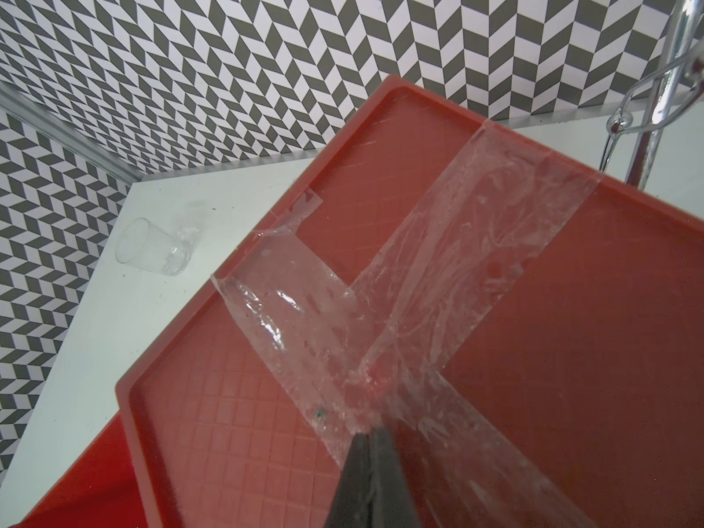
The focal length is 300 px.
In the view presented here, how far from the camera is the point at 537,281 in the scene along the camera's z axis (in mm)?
99

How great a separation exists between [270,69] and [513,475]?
48.3 centimetres

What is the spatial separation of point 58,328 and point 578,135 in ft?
3.285

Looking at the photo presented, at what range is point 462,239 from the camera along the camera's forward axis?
0.358 feet

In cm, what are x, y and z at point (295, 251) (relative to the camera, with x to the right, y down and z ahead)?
(-2.5, -0.5, 13.3)

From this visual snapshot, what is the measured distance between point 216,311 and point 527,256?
5.04 inches

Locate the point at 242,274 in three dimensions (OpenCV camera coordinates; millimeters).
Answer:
(-50, 5, 133)

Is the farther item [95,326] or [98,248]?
[98,248]

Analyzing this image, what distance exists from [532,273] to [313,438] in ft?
0.288

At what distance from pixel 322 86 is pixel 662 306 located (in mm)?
436

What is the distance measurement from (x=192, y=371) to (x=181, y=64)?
1.596 feet

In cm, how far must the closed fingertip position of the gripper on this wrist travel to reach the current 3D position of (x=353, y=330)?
3.4

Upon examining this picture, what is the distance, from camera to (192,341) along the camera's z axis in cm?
13.3

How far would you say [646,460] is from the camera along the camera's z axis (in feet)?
0.233

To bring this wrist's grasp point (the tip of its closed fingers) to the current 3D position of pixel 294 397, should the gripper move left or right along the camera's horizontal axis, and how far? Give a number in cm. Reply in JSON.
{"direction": "left", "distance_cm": 2.1}

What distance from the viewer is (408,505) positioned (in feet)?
0.211

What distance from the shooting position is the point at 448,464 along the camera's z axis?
0.080m

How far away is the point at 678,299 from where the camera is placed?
0.284 feet

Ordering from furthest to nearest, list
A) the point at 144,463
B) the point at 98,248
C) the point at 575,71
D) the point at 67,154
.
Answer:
the point at 98,248
the point at 67,154
the point at 575,71
the point at 144,463

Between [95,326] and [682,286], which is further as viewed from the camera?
[95,326]

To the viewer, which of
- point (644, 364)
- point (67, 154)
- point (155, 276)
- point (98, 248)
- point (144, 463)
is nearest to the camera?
point (644, 364)

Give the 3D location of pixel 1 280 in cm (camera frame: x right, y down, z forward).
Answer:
(-68.6, 3.0, 54.5)

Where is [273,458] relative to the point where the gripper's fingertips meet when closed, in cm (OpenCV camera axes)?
(-2.7, 0.8, 0.4)

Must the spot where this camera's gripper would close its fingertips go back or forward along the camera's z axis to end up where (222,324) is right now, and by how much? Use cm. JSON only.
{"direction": "forward", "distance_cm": 3.7}

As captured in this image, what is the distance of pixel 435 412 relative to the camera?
0.284ft

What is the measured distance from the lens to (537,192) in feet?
0.363

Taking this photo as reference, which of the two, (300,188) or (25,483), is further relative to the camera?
(25,483)
